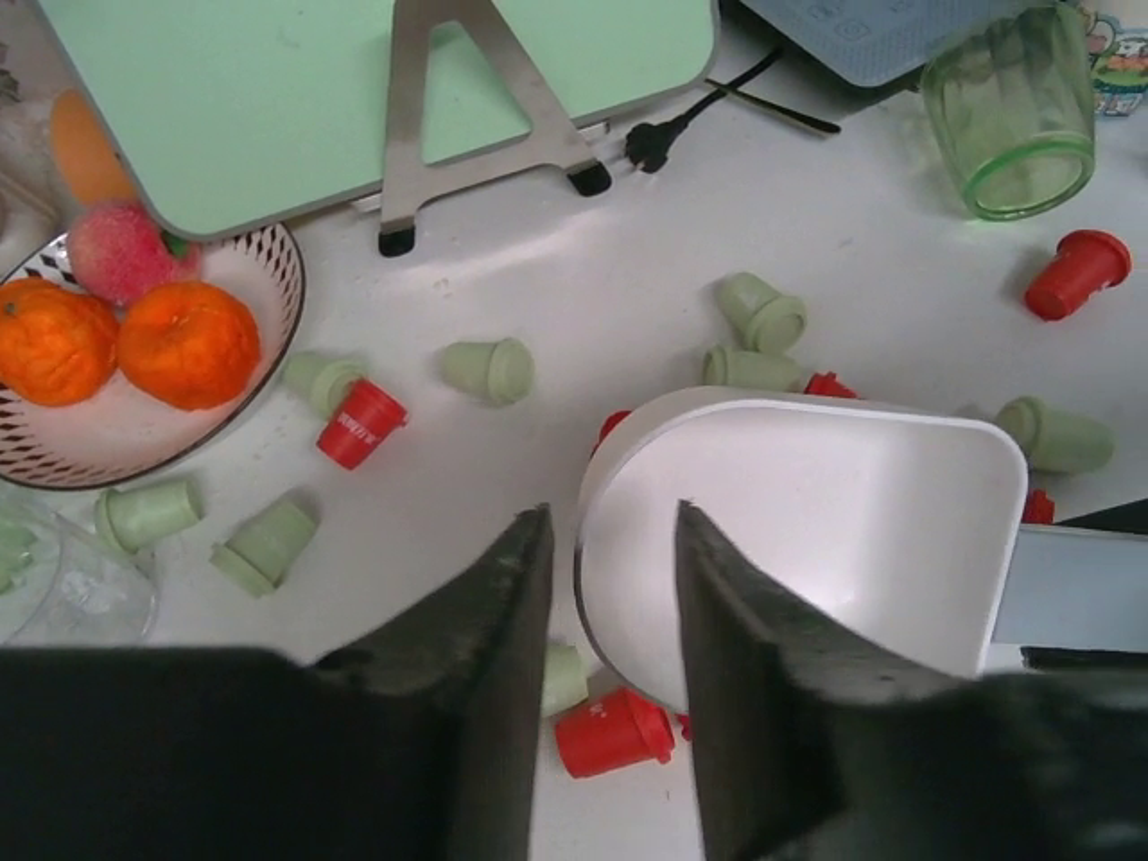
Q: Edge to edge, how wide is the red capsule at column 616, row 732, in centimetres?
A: About 2.8 centimetres
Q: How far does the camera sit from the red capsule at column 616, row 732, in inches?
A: About 10.8 inches
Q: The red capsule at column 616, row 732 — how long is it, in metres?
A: About 0.047 metres
